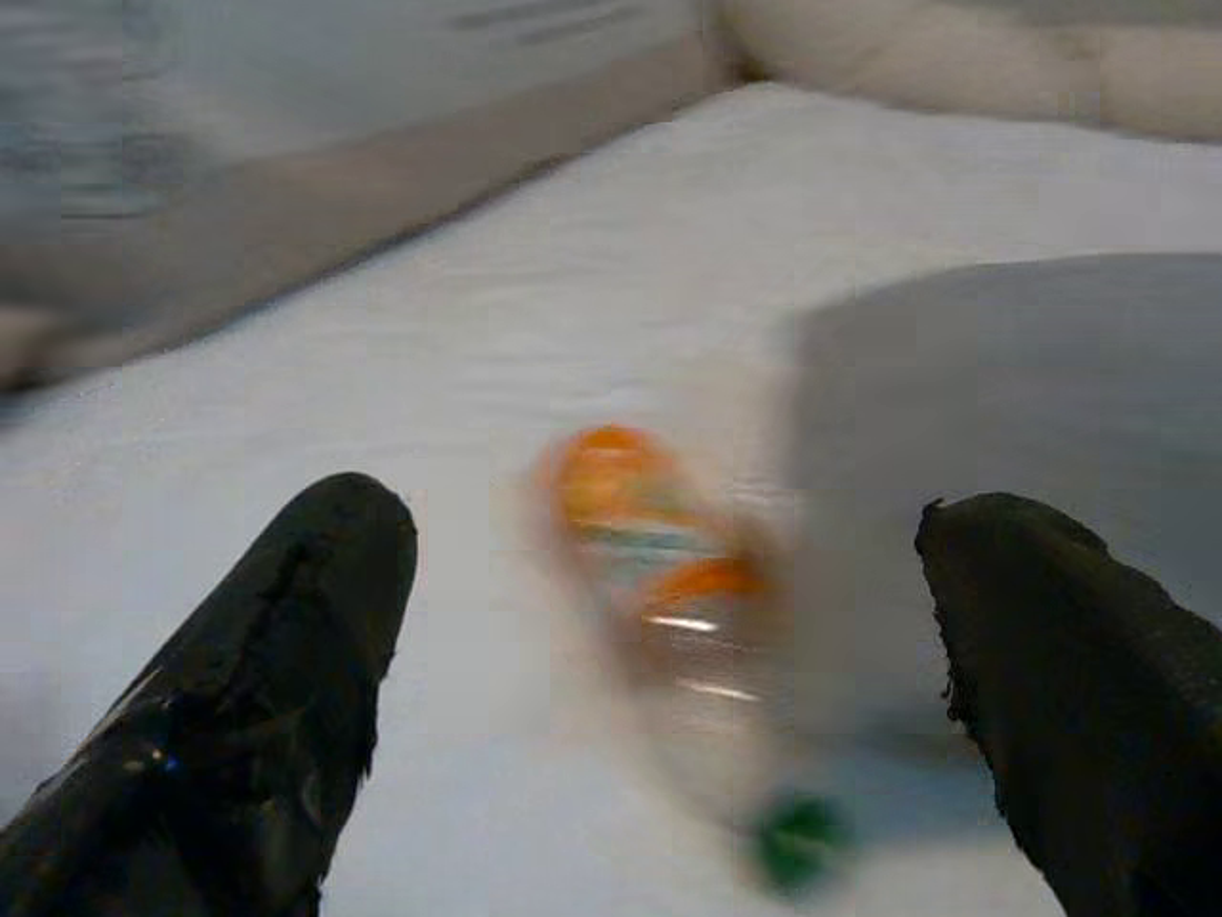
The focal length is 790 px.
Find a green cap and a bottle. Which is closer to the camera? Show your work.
Green cap: pixel (804, 835), depth ≈ 24.0 cm
Bottle: pixel (684, 591), depth ≈ 28.3 cm
Comparison: 24.0 < 28.3
Closer: green cap
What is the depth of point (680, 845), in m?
0.252
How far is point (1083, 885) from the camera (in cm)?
7.1
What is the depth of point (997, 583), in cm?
8.6
